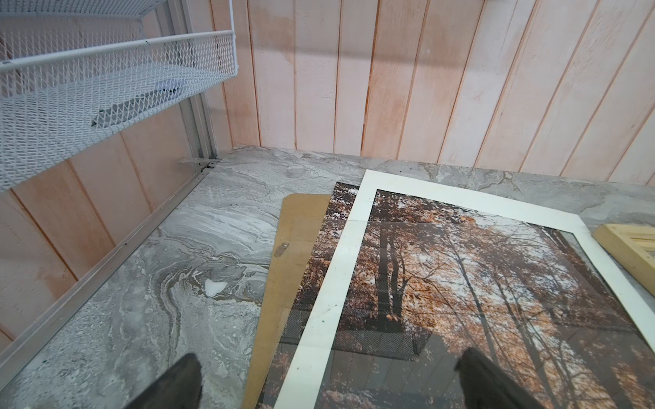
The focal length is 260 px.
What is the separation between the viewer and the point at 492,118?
42.9 cm

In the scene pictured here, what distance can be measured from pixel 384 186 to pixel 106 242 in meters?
0.372

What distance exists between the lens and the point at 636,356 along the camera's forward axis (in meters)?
0.211

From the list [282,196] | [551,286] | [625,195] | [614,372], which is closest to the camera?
[614,372]

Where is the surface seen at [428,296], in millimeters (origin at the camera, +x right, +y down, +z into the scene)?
(95, 82, 246)

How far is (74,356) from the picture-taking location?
7.63 inches

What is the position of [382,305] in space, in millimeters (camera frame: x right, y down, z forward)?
(50, 87, 237)

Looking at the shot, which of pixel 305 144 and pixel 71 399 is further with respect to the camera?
pixel 305 144

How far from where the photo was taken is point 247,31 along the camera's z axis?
0.408 meters

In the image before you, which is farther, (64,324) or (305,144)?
(305,144)

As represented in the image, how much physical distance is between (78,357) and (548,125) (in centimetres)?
63.0

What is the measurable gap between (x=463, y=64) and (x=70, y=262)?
1.823 feet

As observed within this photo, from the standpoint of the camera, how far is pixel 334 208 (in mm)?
351

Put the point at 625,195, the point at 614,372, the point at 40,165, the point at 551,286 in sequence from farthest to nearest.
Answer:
1. the point at 625,195
2. the point at 551,286
3. the point at 614,372
4. the point at 40,165

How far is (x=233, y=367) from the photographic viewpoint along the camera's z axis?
19.2 centimetres

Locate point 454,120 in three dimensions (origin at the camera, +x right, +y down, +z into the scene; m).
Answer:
(0.209, -0.129, 0.437)

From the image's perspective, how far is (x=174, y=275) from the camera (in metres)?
0.256

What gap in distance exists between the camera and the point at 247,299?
238 millimetres

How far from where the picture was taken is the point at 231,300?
236mm

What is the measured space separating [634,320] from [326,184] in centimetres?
35.7

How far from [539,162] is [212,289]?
53.5 cm

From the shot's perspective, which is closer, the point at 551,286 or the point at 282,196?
the point at 551,286

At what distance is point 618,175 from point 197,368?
0.656m
